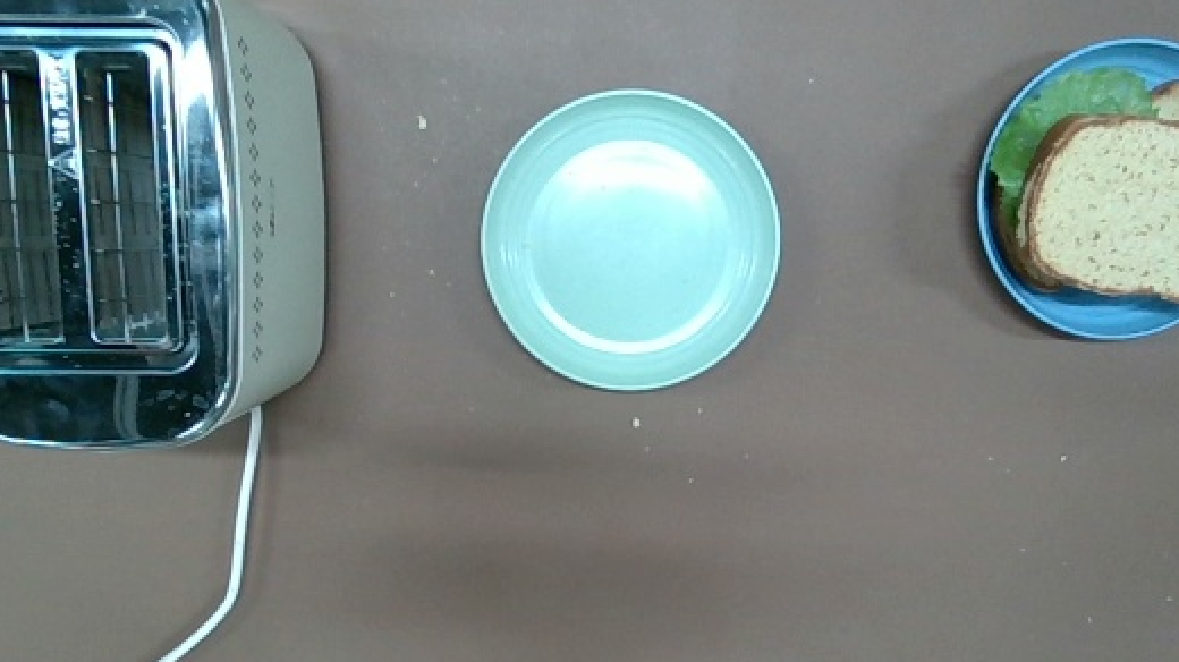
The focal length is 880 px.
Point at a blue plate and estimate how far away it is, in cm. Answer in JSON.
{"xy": [629, 227], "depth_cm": 59.9}
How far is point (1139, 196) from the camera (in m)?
0.54
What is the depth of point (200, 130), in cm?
41.6
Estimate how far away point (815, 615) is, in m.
0.65
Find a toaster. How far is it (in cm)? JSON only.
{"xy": [114, 164], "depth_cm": 44.4}
